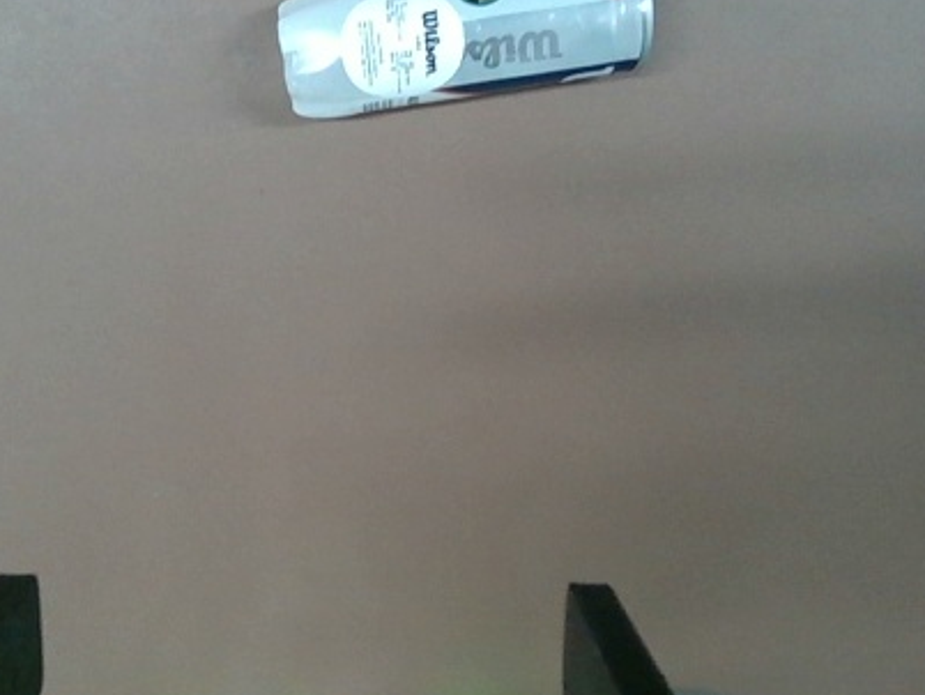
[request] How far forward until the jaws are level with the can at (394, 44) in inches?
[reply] About 14.0in.
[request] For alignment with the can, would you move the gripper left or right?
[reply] Right.
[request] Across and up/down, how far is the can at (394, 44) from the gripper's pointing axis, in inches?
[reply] Right: 1.2in, then up: 6.9in.
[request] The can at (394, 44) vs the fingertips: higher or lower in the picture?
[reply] Higher.
